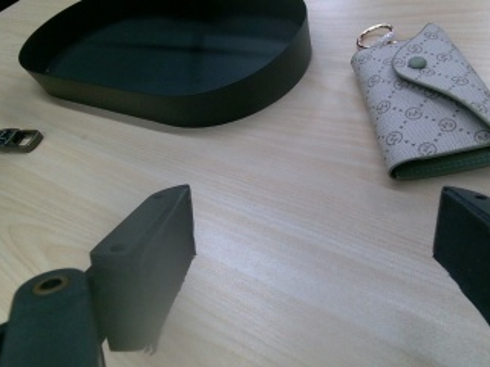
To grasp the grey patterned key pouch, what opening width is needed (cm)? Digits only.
6.1

